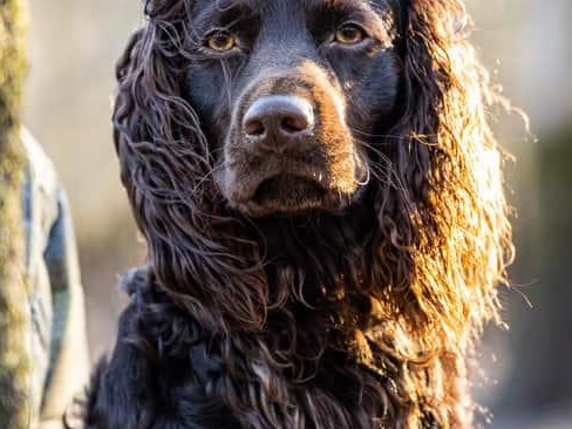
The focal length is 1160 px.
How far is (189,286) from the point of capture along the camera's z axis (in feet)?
10.8

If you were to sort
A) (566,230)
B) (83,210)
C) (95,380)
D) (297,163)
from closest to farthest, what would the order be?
(297,163)
(95,380)
(566,230)
(83,210)

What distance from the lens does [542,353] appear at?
1176 centimetres

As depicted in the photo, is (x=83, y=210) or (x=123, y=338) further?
(x=83, y=210)

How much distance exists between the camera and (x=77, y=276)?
4.01 m

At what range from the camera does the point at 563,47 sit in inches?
452

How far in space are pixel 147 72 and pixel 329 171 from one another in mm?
709

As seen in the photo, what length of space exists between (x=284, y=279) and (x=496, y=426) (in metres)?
8.59

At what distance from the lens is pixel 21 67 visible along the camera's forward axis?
2.70 m

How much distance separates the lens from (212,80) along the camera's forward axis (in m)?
3.41

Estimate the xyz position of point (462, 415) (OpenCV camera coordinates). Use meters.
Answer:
(0.53, 0.60, 3.43)

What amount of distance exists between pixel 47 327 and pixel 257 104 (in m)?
1.17

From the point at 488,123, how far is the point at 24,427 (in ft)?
5.92

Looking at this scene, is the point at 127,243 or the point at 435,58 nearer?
the point at 435,58

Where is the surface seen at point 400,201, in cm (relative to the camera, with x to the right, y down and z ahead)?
(33, -4, 334)

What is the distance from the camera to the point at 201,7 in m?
3.43

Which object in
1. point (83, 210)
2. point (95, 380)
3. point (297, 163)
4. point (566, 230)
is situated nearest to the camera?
point (297, 163)

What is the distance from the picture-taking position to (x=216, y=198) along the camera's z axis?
3.31 meters

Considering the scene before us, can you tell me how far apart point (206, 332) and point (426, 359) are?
0.64m

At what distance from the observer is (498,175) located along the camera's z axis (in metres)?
3.60

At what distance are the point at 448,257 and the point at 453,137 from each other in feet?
1.16

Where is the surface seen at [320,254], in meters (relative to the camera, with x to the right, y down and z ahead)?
(0.10, 0.12, 3.34)

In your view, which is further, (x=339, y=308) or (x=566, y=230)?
(x=566, y=230)
